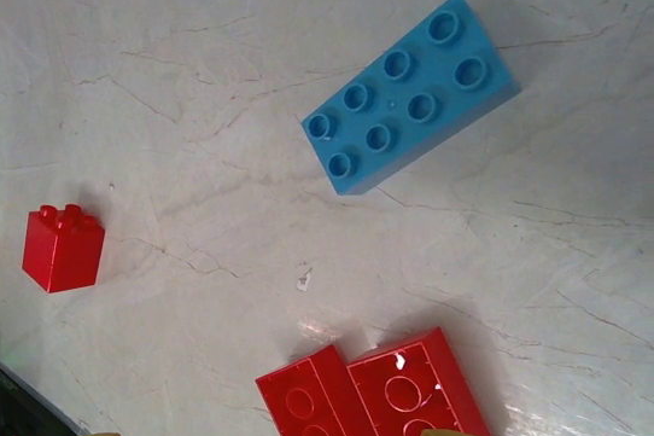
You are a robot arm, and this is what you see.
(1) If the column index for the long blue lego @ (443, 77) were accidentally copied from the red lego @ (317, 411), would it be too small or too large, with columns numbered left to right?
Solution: too small
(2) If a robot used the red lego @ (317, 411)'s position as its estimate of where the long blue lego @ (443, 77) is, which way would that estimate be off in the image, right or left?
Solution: left
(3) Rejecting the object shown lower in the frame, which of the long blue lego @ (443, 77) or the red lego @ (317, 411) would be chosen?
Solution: the long blue lego
